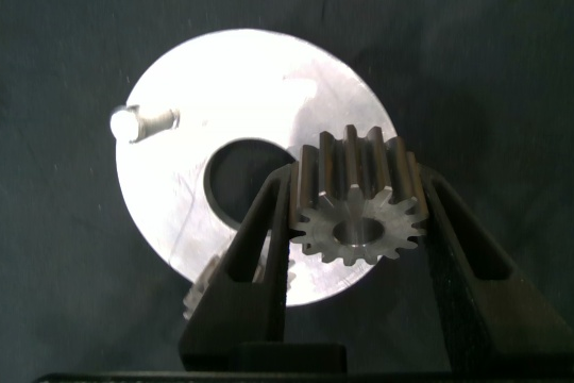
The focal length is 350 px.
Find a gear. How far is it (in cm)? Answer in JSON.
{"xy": [359, 212], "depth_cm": 9.6}
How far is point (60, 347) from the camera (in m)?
0.231
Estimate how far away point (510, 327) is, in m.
0.066
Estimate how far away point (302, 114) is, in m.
0.150
